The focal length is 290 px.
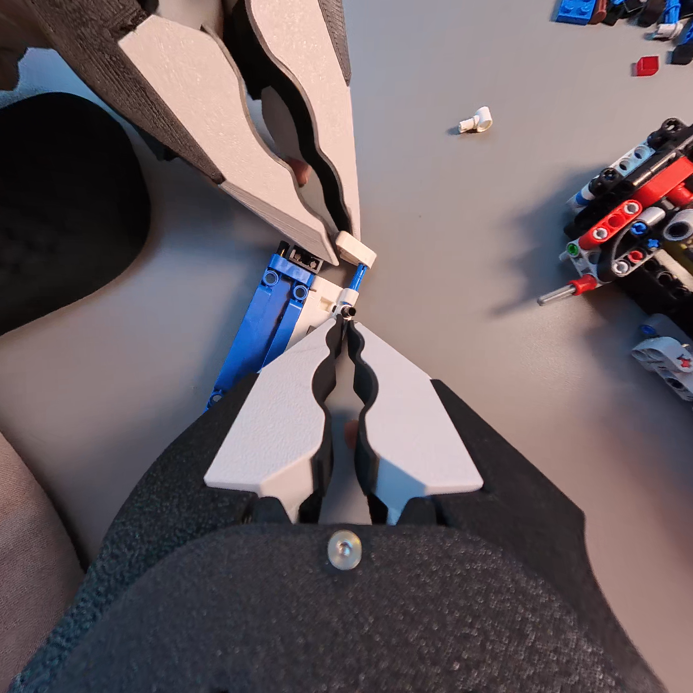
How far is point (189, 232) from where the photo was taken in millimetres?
175

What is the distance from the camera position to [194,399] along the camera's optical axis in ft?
0.536

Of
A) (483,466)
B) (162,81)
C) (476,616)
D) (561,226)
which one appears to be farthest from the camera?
(561,226)

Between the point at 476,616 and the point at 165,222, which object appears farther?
the point at 165,222

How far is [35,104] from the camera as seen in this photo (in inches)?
6.82

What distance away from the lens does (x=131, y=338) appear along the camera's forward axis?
0.172 metres

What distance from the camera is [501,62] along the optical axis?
162 mm

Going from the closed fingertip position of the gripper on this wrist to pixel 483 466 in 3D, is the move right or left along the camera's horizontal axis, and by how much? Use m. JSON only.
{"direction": "right", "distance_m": 0.032}

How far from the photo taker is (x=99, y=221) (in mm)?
163

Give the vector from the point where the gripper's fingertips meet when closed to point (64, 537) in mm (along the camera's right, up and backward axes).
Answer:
(-148, -115, 0)

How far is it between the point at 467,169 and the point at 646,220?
0.271 feet

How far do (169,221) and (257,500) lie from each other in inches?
7.18

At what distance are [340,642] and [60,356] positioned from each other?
0.223m

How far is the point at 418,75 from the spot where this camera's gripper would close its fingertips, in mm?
147

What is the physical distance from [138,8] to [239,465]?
0.417ft

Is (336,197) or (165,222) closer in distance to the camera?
(336,197)

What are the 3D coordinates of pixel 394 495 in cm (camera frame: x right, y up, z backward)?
(1.2, -3.6, -7.1)

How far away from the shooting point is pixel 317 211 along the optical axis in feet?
0.548

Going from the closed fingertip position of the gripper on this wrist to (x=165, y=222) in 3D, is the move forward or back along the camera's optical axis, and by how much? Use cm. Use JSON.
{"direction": "forward", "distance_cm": 2.5}

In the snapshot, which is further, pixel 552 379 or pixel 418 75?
pixel 418 75

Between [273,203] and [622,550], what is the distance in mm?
215

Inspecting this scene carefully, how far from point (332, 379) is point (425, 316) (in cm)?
7.1

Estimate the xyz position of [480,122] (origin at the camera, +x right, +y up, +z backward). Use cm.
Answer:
(7.1, 11.8, -15.3)

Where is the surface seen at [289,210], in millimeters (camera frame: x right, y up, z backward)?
(-24, 57, -122)

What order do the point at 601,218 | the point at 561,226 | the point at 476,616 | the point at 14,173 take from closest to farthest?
the point at 476,616, the point at 601,218, the point at 561,226, the point at 14,173

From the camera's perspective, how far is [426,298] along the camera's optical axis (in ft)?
0.504

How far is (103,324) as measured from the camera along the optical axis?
0.175 m
